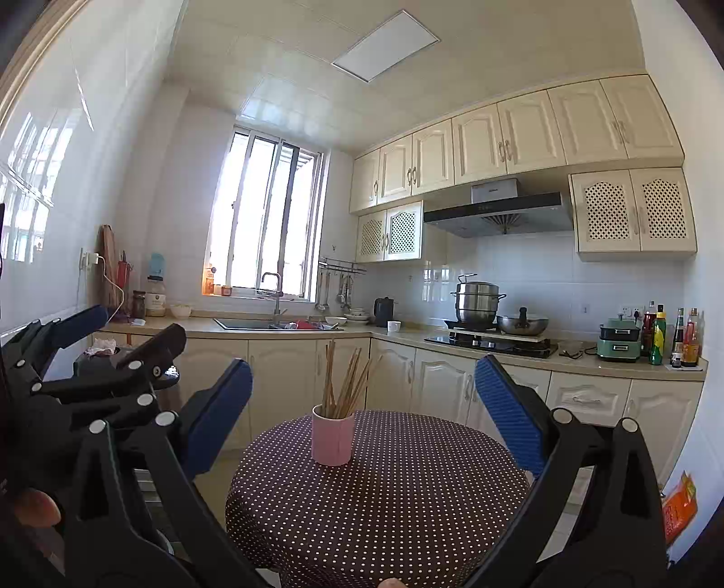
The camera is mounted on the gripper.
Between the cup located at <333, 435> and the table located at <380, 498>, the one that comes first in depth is the table.
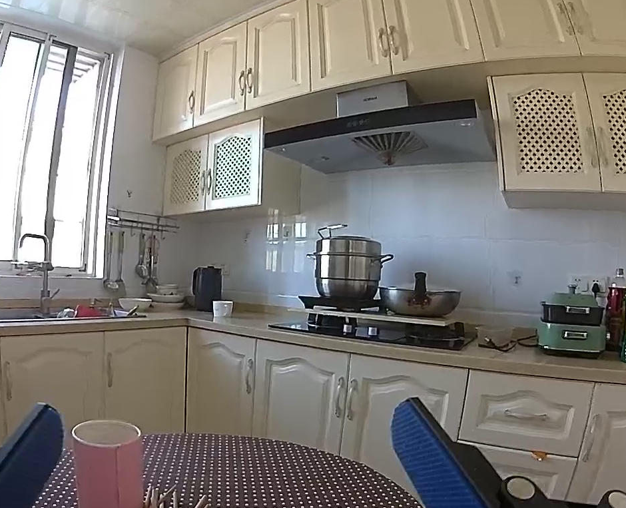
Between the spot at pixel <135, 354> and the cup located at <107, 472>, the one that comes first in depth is the cup located at <107, 472>.
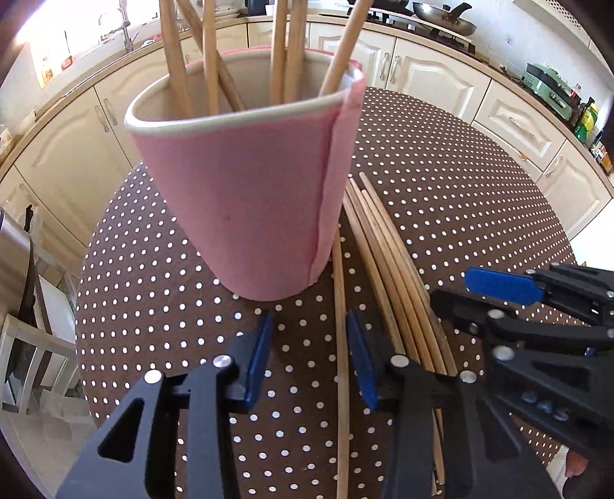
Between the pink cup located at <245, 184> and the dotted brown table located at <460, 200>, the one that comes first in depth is the pink cup.
